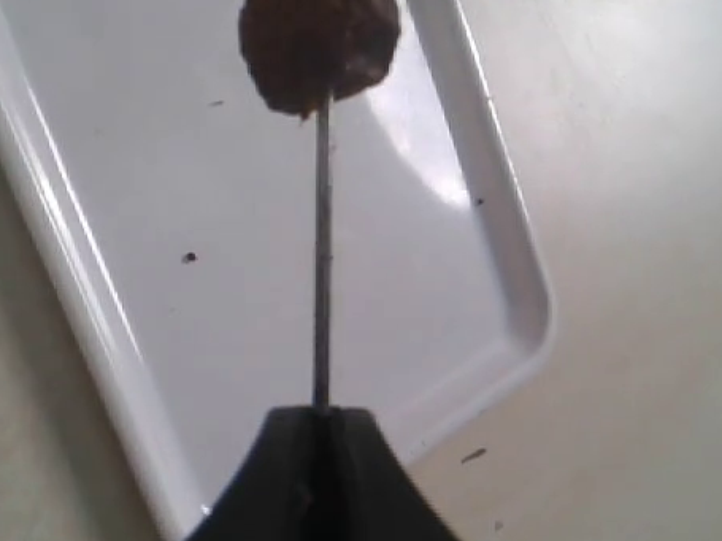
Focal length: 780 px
<question>How far is pixel column 115, row 78 to pixel column 278, row 43? Use centimeters.</question>
<answer>Roughly 15.4 centimetres</answer>
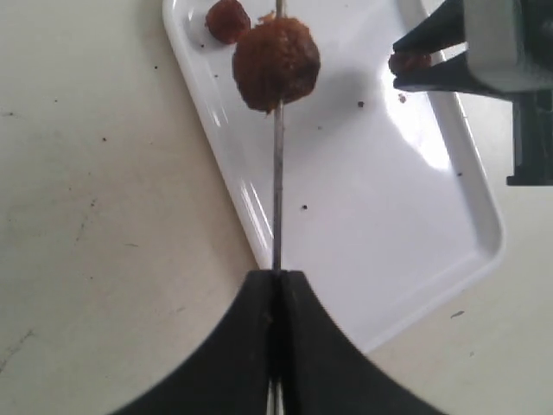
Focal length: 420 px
<question>How far is pixel column 48, row 276 to pixel column 19, row 381? Use centimeters.</question>
<answer>Roughly 5.2 centimetres</answer>
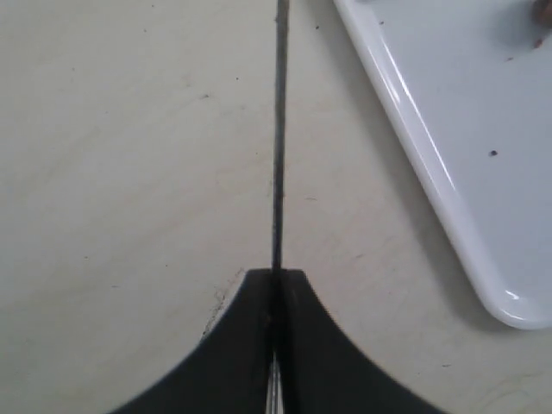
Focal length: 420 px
<question>How far is pixel column 446, row 147 to pixel column 407, row 180? Use centimeters.</question>
<answer>Roughly 2.9 centimetres</answer>
